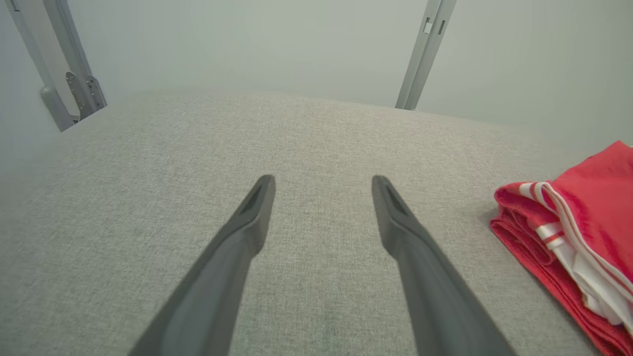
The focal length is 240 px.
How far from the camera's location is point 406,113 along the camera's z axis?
0.440 metres

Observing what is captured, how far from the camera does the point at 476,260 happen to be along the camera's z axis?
197 mm

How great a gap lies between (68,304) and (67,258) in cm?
3.7

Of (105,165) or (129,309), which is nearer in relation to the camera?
(129,309)

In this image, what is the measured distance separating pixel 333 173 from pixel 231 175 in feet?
0.347

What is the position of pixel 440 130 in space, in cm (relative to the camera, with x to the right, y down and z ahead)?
(19.6, -6.2, 37.9)

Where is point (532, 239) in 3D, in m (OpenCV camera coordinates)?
(0.179, 0.058, 0.193)

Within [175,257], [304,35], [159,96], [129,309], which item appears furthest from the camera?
[304,35]

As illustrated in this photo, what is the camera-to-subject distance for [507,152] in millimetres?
344

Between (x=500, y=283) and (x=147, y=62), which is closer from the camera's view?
(x=500, y=283)

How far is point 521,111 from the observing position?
0.780 meters

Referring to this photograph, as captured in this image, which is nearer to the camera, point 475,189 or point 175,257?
point 175,257

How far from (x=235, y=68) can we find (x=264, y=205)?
741mm

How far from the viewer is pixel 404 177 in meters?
0.267

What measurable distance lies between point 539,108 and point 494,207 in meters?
0.800

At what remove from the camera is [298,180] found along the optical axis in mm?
246

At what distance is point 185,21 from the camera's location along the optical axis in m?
0.642

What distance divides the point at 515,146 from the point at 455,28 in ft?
1.495

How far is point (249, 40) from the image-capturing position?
0.672 metres

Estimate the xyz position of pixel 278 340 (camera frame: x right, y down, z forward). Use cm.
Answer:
(-2.4, 10.6, 14.6)

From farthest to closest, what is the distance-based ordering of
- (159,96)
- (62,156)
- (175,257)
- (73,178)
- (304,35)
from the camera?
(304,35) > (159,96) > (62,156) > (73,178) > (175,257)

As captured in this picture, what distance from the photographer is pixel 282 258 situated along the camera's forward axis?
0.183 metres

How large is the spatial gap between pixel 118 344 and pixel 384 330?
164 mm
